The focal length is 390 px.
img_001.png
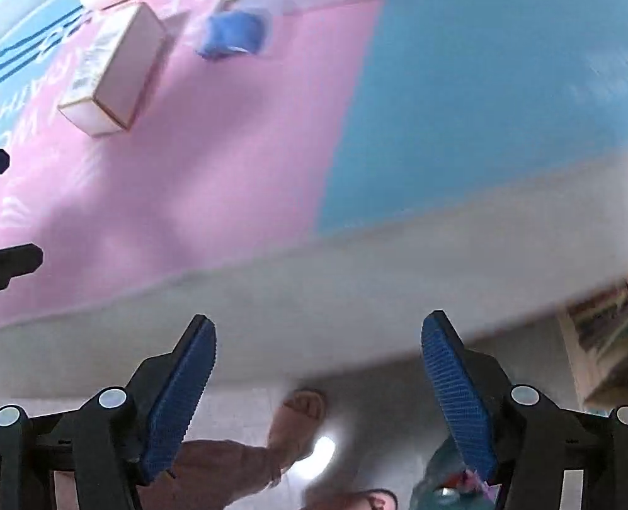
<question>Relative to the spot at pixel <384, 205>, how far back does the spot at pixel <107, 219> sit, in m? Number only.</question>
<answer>0.050</answer>
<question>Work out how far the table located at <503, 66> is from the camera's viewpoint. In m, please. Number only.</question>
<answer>0.211</answer>
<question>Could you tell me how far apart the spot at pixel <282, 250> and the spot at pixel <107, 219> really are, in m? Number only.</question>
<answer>0.144</answer>
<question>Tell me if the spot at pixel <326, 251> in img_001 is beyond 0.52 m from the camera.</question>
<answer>No</answer>
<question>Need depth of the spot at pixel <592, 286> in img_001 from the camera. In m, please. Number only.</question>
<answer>0.168</answer>
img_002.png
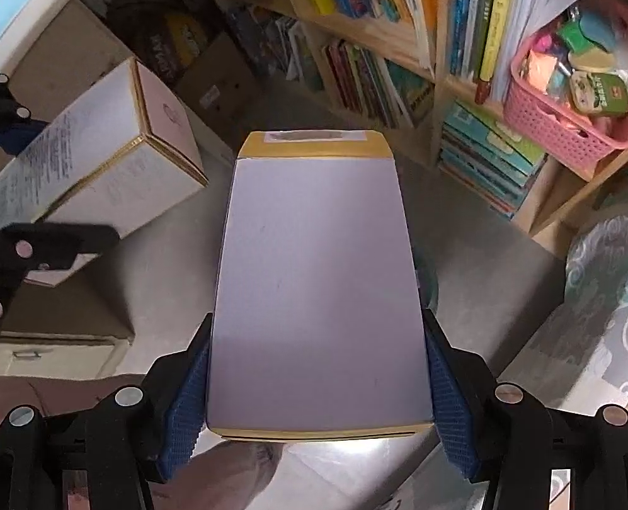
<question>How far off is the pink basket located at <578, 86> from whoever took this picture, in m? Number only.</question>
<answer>0.380</answer>
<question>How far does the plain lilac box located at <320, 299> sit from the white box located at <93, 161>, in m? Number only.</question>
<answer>0.095</answer>
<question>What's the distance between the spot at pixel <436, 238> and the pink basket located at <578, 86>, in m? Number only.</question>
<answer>0.529</answer>
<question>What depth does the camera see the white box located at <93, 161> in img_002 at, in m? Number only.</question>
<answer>0.121</answer>
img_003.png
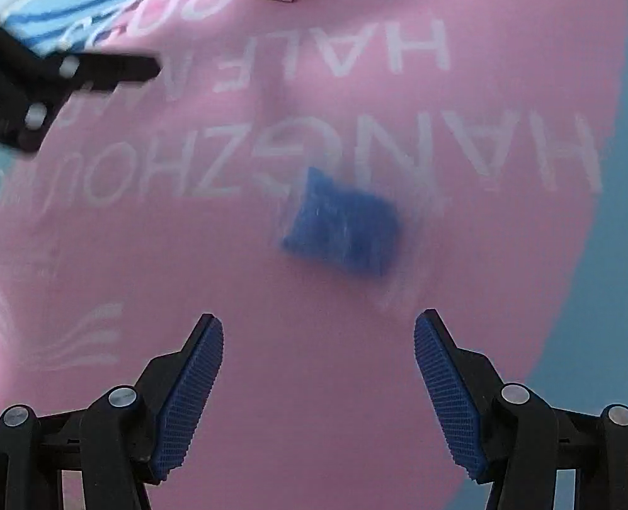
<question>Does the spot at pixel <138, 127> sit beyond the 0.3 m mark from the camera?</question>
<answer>No</answer>
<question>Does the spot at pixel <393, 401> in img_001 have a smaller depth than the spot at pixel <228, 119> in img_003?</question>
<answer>No</answer>
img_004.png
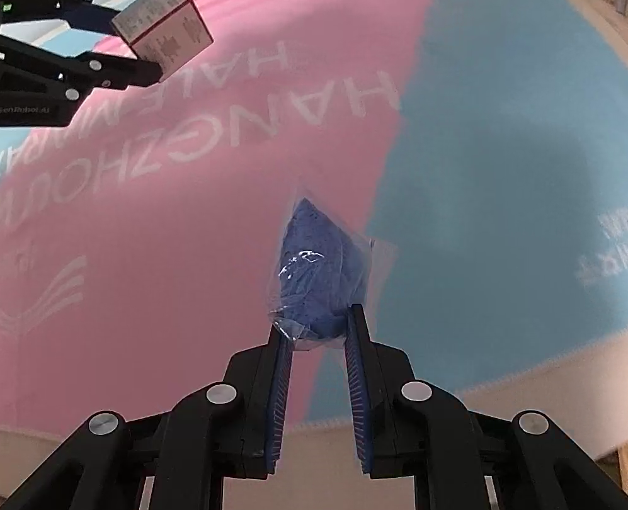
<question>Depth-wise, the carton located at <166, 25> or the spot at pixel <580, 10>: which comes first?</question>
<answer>carton located at <166, 25></answer>
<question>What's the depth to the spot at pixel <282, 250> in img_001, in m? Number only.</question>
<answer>0.215</answer>
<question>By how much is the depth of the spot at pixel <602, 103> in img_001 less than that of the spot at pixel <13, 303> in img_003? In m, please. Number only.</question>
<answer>0.044</answer>
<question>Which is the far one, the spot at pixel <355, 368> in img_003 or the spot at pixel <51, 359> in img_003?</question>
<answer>spot at pixel <51, 359> in img_003</answer>
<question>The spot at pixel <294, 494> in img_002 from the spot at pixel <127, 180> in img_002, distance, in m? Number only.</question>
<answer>0.949</answer>
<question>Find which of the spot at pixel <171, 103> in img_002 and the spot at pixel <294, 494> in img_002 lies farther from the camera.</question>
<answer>spot at pixel <294, 494> in img_002</answer>
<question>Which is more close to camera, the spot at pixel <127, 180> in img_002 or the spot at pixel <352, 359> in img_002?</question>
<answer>spot at pixel <352, 359> in img_002</answer>
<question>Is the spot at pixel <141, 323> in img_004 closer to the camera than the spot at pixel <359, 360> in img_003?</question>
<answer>No</answer>
